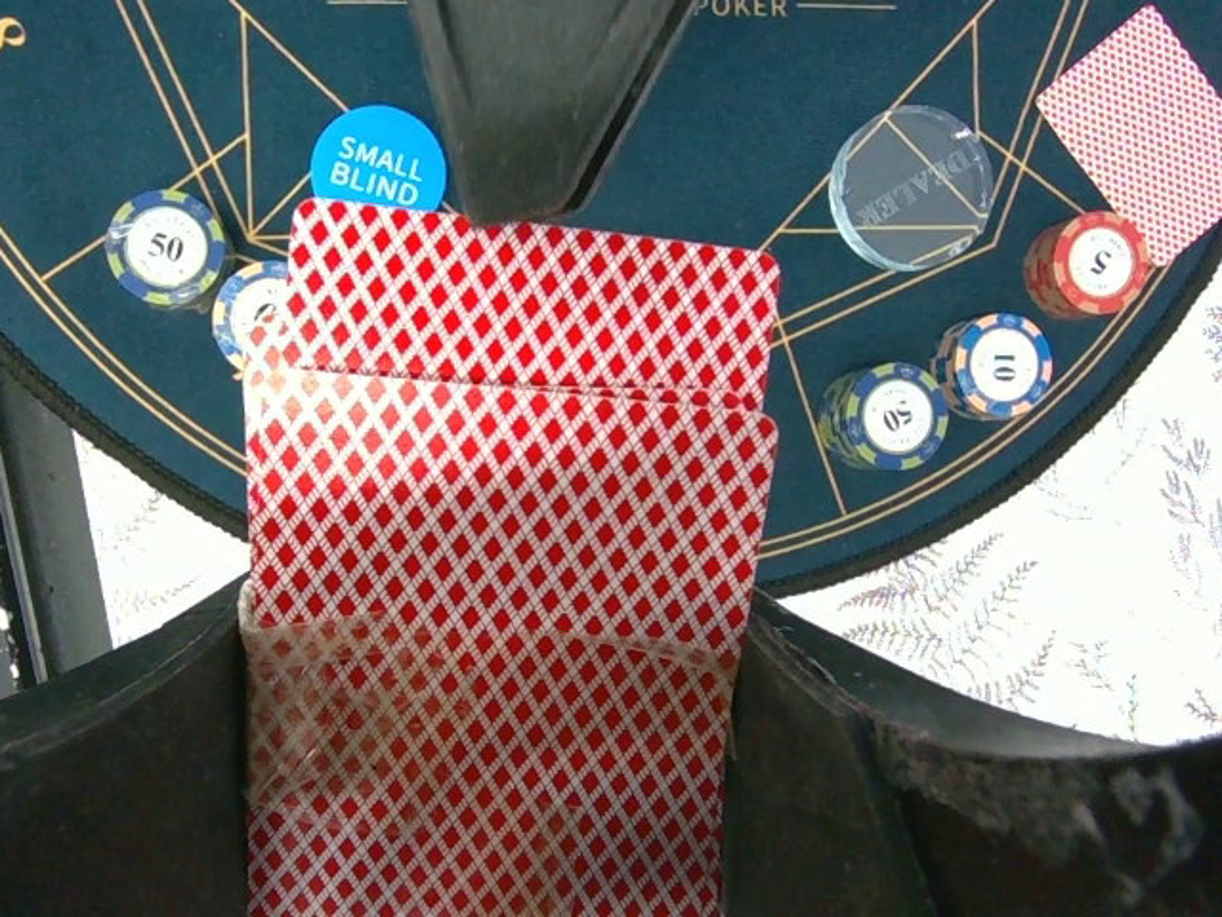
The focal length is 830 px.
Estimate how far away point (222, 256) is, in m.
0.290
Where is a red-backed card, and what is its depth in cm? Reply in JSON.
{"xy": [1135, 109], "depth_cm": 33.4}
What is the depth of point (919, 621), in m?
0.339
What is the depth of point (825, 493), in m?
0.329
